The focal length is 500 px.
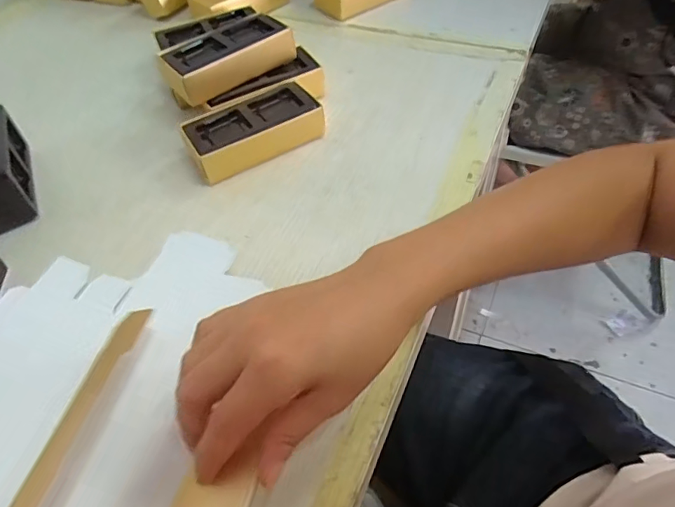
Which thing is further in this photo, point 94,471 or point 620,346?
point 620,346

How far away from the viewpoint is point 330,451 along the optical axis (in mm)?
281

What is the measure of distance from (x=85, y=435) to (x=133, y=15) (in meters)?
0.582

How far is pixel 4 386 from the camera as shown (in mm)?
287

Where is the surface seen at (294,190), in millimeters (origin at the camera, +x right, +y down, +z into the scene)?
(-36, -52, 414)

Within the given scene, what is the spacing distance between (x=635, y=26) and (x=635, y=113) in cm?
13.4

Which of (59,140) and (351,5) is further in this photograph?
(351,5)

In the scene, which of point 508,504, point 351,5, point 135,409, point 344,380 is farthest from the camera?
point 351,5

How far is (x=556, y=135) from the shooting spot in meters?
0.823

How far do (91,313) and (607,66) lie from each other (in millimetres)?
828

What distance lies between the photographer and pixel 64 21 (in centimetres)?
64.6

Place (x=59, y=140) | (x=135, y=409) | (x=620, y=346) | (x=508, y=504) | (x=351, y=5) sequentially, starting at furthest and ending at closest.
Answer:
(x=620, y=346) > (x=351, y=5) > (x=59, y=140) > (x=508, y=504) > (x=135, y=409)

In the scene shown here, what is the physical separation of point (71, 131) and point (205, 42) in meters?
0.163

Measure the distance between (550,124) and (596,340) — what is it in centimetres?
52.7

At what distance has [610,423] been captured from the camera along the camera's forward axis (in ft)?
1.384

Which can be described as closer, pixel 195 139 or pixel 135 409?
pixel 135 409

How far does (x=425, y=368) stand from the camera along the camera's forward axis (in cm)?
51.3

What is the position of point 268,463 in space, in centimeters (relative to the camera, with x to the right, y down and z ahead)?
(-3.2, 9.7, 23.7)

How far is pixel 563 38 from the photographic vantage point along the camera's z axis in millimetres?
830

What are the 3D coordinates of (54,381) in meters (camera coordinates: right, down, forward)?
(-0.160, 0.072, 0.290)

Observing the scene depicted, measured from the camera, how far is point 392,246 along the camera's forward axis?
0.905 ft

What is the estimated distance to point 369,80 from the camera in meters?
0.510

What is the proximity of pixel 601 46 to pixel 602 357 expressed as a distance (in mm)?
635
